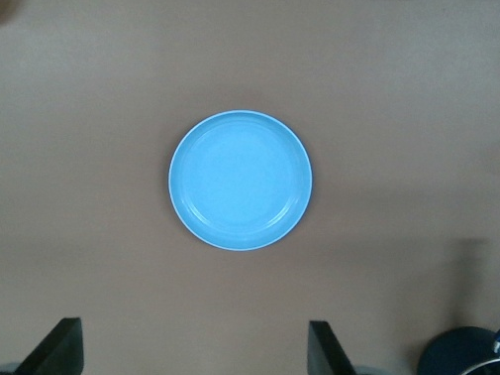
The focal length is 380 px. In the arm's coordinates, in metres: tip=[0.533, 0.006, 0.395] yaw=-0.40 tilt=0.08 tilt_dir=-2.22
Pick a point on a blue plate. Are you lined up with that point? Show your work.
Blue plate: at (240, 171)
Where the gripper would land: (219, 178)
Gap right in the image ≈ 0.029 m
Gap up in the image ≈ 0.010 m
Image right, in the arm's axes = (cos(yaw), sin(yaw)) = (cos(-0.40), sin(-0.40)) = (0.921, -0.389)
Image up, in the arm's axes = (-sin(yaw), cos(yaw)) = (0.389, 0.921)
Move = gap right × image right + gap up × image up = 0.029 × (0.921, -0.389) + 0.010 × (0.389, 0.921) = (0.031, -0.002) m
Goal = tip + move = (0.533, 0.006) + (0.031, -0.002) = (0.564, 0.004) m
Distance to move = √(0.031² + (-0.002)²) = 0.031 m
Lined up (within 0.02 m)? 0.031 ≥ 0.02, so no
